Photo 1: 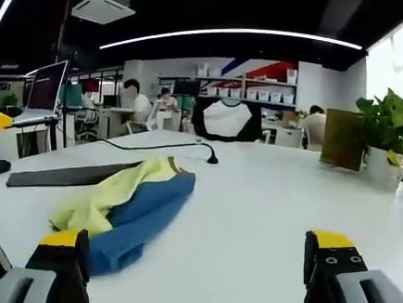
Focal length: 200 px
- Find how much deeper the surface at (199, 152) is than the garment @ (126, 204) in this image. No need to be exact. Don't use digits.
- Forty-nine centimetres.
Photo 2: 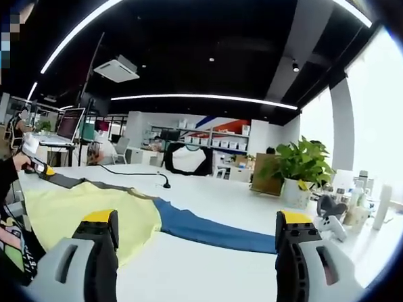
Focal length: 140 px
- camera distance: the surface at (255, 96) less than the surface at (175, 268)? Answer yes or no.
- No.
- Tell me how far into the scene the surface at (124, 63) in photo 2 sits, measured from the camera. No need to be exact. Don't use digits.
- Two hundred thirty-nine centimetres.
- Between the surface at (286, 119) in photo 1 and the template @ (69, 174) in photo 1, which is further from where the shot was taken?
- The surface at (286, 119) in photo 1.
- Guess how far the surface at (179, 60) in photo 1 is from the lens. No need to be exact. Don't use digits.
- Five hundred fifty-seven centimetres.
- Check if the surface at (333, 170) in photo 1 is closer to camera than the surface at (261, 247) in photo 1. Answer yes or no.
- No.
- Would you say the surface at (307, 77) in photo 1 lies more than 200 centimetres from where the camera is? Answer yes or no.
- Yes.
